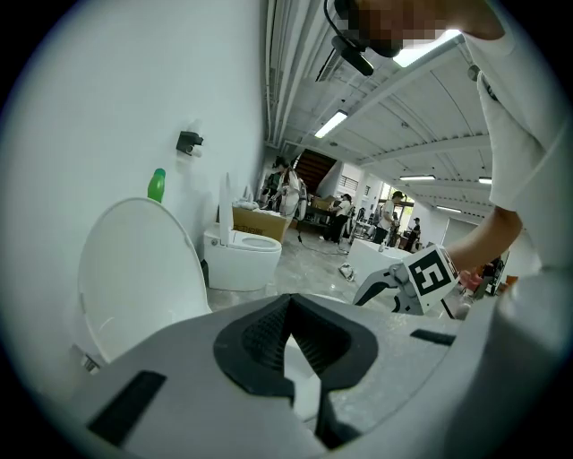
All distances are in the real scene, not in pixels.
| Euclidean distance the spot at pixel (x=312, y=145) to the spot at pixel (x=237, y=135) | 3.16 m |
| the spot at pixel (x=312, y=145) depth from viewpoint | 3.83 m |
| the spot at pixel (x=301, y=240) z distance from camera | 3.20 m |
| real distance the spot at pixel (x=301, y=240) to the spot at pixel (x=398, y=145) | 3.39 m |
| the spot at pixel (x=339, y=310) distance from the spot at pixel (x=258, y=126) | 3.15 m |
| lens-to-spot at pixel (x=258, y=126) distance | 2.33 m |
| distance from camera to the spot at pixel (x=237, y=135) | 1.40 m |
| the spot at pixel (x=339, y=310) vs the spot at pixel (x=298, y=236) farther | The spot at pixel (x=298, y=236) |
